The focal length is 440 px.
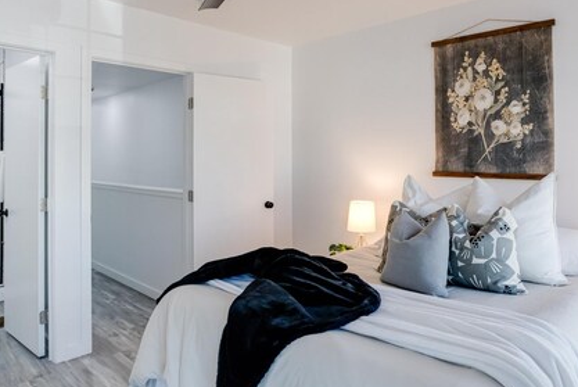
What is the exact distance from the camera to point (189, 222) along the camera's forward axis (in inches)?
143

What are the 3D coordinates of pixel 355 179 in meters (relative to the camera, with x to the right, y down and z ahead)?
(0.59, -0.13, 3.78)

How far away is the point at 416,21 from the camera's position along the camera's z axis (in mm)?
3245

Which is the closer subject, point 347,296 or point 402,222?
point 347,296

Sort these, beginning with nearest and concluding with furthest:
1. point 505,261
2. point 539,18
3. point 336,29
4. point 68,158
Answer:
point 505,261
point 539,18
point 68,158
point 336,29

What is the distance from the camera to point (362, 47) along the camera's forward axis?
11.9ft

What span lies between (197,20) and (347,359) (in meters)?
2.98

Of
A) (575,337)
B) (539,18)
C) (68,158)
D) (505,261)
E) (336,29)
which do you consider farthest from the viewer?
(336,29)

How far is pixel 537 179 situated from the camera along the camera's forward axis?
2.64 meters

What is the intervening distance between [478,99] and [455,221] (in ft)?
3.72

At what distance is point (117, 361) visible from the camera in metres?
3.15

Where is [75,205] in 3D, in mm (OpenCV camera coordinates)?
(-1437, 73, 3123)

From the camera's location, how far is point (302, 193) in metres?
4.26

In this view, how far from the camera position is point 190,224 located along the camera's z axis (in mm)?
3615

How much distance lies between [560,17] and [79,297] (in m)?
3.66

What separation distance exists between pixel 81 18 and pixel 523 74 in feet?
9.80

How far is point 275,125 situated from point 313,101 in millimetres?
439

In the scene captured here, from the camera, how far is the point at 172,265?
13.5 feet

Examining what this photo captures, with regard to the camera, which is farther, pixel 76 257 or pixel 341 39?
pixel 341 39

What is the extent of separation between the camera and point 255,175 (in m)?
3.96

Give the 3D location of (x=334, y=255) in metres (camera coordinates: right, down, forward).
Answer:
(0.31, 0.40, 2.90)

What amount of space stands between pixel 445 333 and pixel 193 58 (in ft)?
9.71

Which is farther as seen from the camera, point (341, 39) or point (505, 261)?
point (341, 39)
